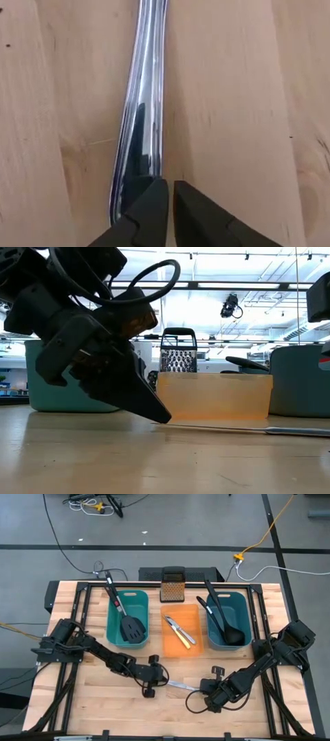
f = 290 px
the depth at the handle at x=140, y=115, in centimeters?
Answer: Around 10.0 cm
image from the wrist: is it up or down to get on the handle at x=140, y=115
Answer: Up
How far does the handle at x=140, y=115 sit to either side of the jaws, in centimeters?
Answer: 1.2 cm to the left
